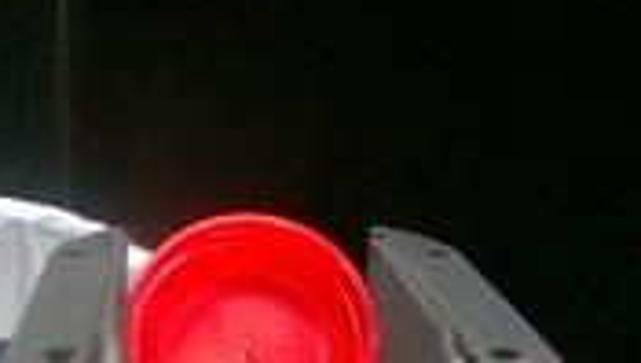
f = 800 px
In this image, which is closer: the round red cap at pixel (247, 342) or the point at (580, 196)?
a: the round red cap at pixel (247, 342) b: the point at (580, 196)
a
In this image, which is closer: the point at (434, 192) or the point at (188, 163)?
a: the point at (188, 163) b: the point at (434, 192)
b
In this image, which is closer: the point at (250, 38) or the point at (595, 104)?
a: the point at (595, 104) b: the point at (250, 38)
a
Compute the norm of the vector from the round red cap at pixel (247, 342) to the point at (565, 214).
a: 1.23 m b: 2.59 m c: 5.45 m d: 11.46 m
a
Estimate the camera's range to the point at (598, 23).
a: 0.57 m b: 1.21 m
b
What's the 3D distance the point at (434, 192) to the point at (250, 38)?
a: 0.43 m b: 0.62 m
a
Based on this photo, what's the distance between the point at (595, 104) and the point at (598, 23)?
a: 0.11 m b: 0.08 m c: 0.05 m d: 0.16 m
a
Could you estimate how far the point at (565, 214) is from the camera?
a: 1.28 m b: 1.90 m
a
